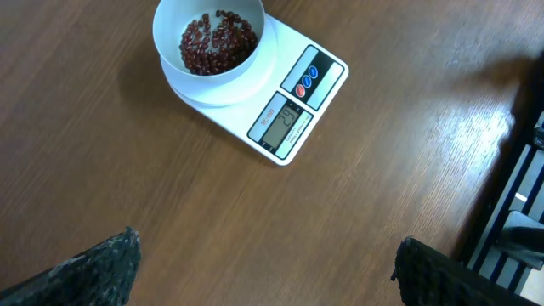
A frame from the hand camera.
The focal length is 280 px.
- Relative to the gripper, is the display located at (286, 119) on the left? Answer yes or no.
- No
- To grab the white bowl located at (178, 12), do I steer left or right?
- Left, I think.
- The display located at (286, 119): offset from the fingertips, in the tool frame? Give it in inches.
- Move the gripper 0.6 in right, 1.5 in down and 9.8 in forward.
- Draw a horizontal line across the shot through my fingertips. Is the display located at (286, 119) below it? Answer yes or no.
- No.
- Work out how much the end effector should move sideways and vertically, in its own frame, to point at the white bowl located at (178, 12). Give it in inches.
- You'd move 4.3 in left and 3.1 in up.
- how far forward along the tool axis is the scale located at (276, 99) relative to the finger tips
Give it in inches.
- It's 10.3 in.
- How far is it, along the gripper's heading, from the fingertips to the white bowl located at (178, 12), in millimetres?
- 286 mm more.
